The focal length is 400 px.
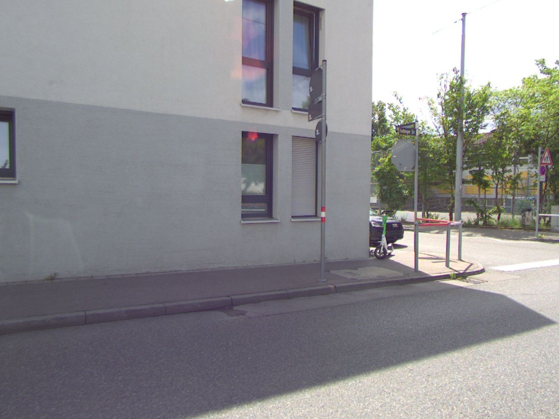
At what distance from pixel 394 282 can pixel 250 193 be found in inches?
132

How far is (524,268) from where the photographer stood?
995 cm

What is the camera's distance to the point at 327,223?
9399mm

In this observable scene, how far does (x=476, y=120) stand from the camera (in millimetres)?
20967

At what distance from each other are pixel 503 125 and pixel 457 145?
2.26 m

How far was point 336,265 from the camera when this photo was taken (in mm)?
8514

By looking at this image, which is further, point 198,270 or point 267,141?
point 267,141

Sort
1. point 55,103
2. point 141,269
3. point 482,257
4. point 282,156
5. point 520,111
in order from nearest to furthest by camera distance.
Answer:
1. point 55,103
2. point 141,269
3. point 282,156
4. point 482,257
5. point 520,111

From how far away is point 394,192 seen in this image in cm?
2520

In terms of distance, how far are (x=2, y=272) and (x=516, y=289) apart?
28.4ft

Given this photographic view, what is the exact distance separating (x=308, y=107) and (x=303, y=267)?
300 centimetres

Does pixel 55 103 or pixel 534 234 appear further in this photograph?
pixel 534 234

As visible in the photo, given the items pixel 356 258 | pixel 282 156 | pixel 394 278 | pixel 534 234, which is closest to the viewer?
pixel 394 278

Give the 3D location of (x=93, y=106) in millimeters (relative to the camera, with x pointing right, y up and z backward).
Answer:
(-3092, 1644, -6438)

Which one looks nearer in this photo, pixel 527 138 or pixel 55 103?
pixel 55 103

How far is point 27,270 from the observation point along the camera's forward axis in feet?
19.7

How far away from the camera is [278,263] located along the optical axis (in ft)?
27.3

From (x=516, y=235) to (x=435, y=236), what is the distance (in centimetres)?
387

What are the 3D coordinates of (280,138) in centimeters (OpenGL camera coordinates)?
(2, 147, -853)

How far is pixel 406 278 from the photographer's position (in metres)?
8.02

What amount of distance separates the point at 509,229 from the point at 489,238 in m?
3.90

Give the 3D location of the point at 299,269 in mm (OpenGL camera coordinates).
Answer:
(368, -1121, -7775)

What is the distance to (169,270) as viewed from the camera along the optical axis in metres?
7.30
